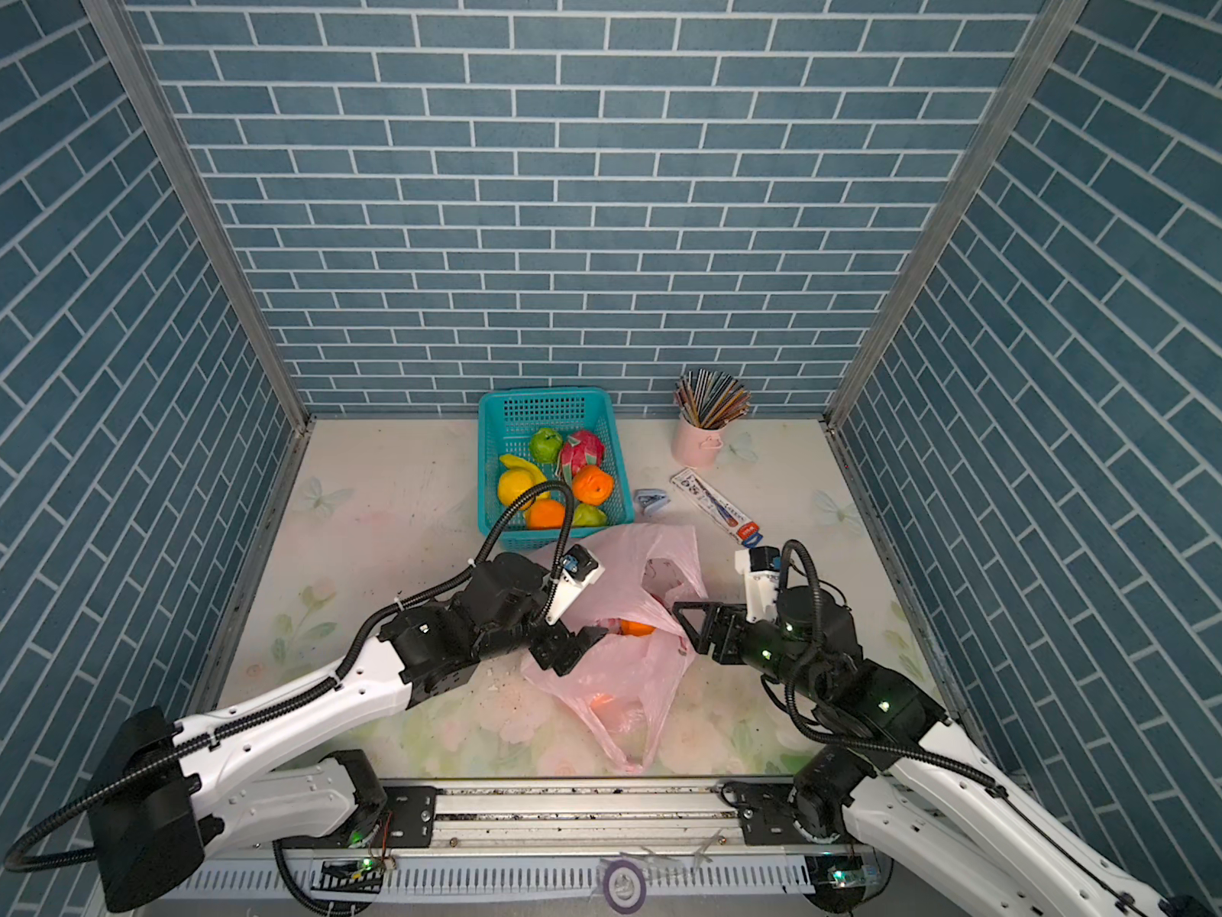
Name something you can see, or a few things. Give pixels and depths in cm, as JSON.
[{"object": "pink metal pencil bucket", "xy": [694, 447], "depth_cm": 110.1}, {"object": "aluminium base rail", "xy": [522, 824], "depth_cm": 75.9}]
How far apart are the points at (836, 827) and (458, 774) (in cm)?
48.3
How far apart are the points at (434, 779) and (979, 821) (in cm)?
62.5
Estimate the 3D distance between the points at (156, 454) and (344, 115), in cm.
55.7
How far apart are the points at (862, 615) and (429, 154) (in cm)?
101.3
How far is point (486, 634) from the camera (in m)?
0.562
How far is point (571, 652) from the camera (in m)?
0.661
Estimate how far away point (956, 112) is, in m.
0.819
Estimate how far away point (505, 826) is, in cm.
75.4
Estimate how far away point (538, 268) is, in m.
0.992
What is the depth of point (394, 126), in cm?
82.3
